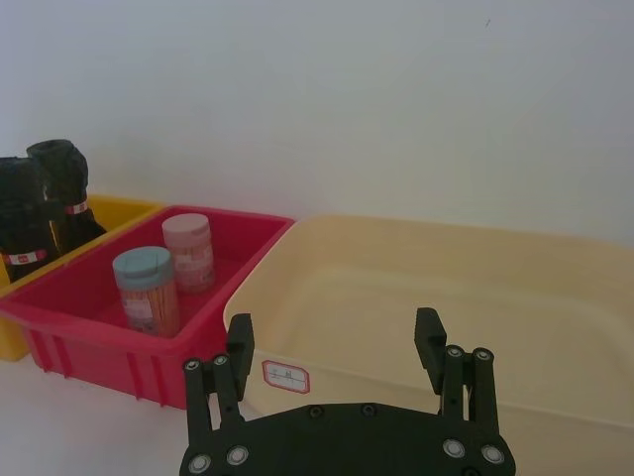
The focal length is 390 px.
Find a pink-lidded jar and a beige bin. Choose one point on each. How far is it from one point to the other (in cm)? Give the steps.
Pink-lidded jar: at (185, 232), depth ≈ 40.7 cm
Beige bin: at (333, 297), depth ≈ 44.1 cm
Gap in the image plane ≈ 17.2 cm
Depth gap = 44.1 - 40.7 = 3.4 cm
Distance = √(gap in the image plane² + depth gap²) = √(17.2² + 3.4²) = 17.5 cm
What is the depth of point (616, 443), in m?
0.187
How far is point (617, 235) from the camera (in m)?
0.393
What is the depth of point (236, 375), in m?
0.144
